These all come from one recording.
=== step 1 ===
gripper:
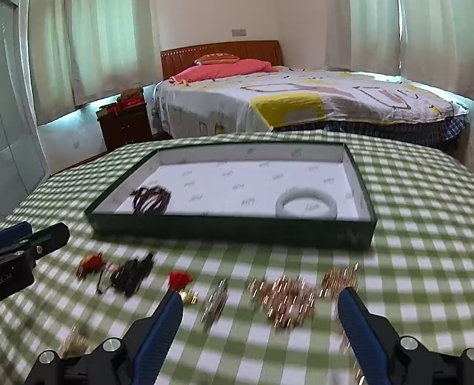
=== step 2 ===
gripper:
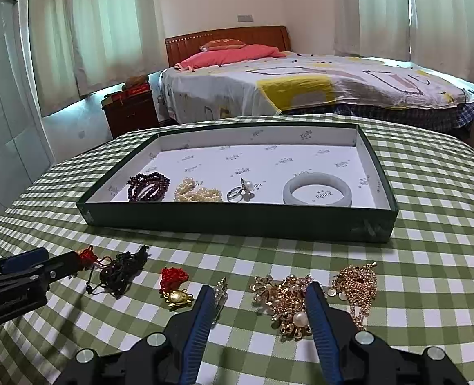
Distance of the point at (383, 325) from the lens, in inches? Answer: 4.7 in.
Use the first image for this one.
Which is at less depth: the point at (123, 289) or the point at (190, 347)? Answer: The point at (190, 347).
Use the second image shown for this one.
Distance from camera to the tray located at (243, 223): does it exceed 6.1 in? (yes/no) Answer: Yes.
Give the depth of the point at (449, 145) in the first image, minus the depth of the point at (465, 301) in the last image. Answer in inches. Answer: 41.5 in.
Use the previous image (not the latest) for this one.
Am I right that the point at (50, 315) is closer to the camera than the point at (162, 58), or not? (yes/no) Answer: Yes.
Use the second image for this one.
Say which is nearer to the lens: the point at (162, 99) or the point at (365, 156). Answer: The point at (365, 156).
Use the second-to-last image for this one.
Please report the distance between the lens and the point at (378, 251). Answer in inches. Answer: 7.9 in.
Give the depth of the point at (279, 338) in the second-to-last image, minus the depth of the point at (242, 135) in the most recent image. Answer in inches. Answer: -9.1 in.
